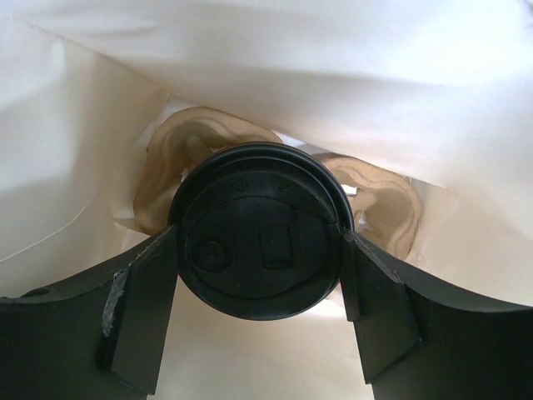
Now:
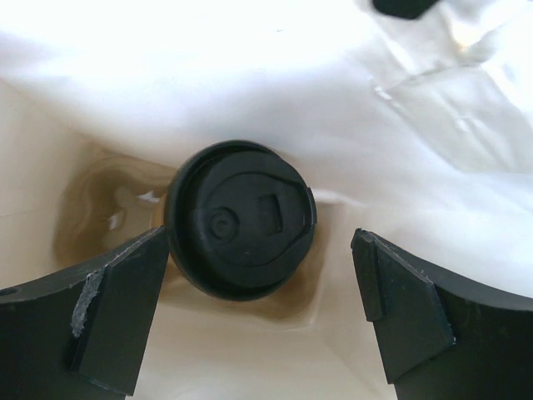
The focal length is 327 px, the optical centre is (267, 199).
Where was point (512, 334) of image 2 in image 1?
on the gripper
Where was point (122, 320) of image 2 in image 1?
on the gripper
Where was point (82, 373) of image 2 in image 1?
on the gripper
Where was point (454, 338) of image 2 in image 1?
on the gripper
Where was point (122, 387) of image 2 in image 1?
on the gripper
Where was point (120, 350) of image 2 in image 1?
on the gripper
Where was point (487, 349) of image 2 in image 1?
on the gripper
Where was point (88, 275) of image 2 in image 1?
on the gripper
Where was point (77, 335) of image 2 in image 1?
on the gripper
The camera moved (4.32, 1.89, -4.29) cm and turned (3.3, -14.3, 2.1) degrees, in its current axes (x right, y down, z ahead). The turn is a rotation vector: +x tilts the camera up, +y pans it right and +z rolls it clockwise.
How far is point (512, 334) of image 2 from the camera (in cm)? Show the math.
Same point in image 1: it moves with the camera, so can't triangulate
Depth ≈ 5.6 cm
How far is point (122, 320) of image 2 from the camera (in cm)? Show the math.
Same point in image 1: it moves with the camera, so can't triangulate
Depth ≈ 10.3 cm
